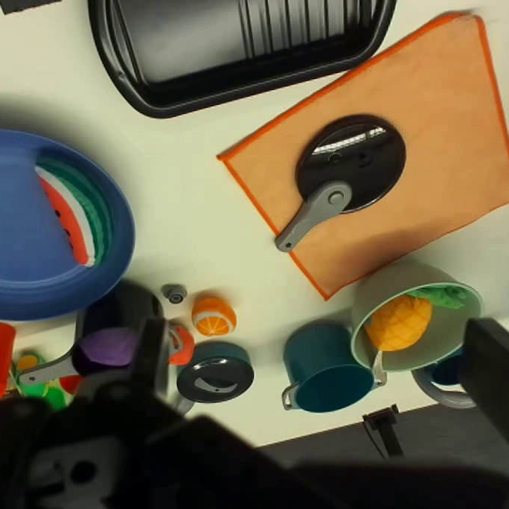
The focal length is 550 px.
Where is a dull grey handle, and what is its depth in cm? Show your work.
Location: (312, 216)
Endpoints: (275, 240), (350, 186)
Size in the image = √((350 − 275)² + (240 − 186)²) = 92 px
Physical size ≈ 10.8 cm
Distance = focal length × physical size ÷ size in the image = 550 × 10.8 ÷ 92 = 64.6 cm
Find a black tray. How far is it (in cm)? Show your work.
Location: (205, 45)
Endpoints: (101, 59), (365, 59)
Size in the image = 365 − 101 = 264 px
Physical size ≈ 23.6 cm
Distance = focal length × physical size ÷ size in the image = 550 × 23.6 ÷ 264 = 49.2 cm
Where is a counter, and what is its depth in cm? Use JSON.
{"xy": [181, 187], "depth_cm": 59.5}
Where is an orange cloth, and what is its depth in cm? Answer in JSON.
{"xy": [450, 149], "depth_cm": 60.9}
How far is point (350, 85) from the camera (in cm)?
54.0
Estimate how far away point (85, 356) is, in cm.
65.3
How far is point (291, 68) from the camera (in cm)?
50.2
